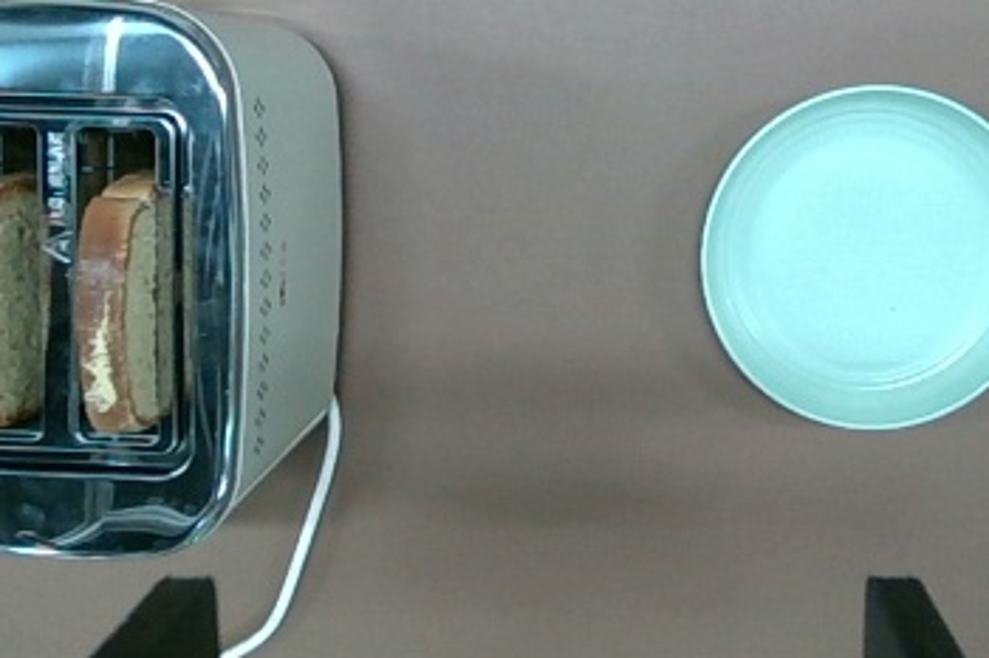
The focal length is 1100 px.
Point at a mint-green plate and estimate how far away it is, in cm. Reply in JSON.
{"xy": [877, 232], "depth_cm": 63.9}
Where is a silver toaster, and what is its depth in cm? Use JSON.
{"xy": [74, 86], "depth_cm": 46.4}
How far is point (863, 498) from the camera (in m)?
0.66
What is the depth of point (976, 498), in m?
0.66
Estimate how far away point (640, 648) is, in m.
0.67
